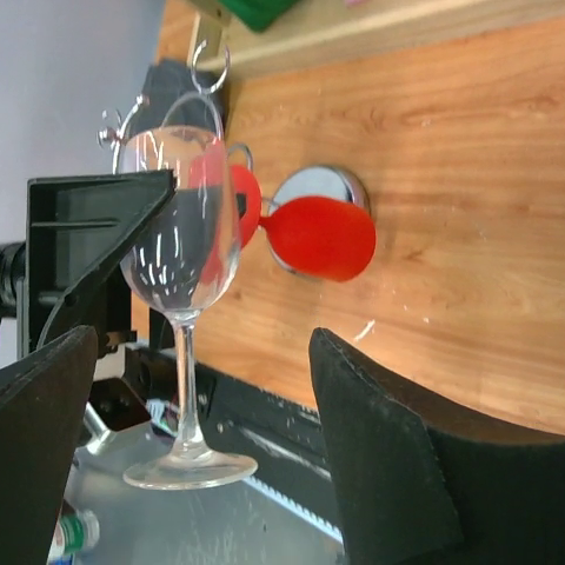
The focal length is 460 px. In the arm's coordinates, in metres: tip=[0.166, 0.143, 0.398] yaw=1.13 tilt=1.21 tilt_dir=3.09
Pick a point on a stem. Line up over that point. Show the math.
Stem: at (190, 444)
Going straight down, the gripper lands at: (509, 354)
Gap right in the image ~ -0.075 m
Gap up in the image ~ -0.049 m
Image right, in the arm's axes = (cos(yaw), sin(yaw)) = (cos(1.13), sin(1.13)) = (0.427, 0.904)
Image up, in the arm's axes = (-sin(yaw), cos(yaw)) = (-0.904, 0.427)
Move = gap right * image right + gap up * image up = -0.075 * (0.427, 0.904) + (-0.049) * (-0.904, 0.427) = (0.012, -0.089) m
New position = tip + move = (0.166, 0.143) + (0.012, -0.089) = (0.178, 0.054) m
Distance to move = sqrt(0.012**2 + (-0.089)**2) = 0.090 m
Lined up to begin with (within 0.02 m)? 0.090 >= 0.02, so no
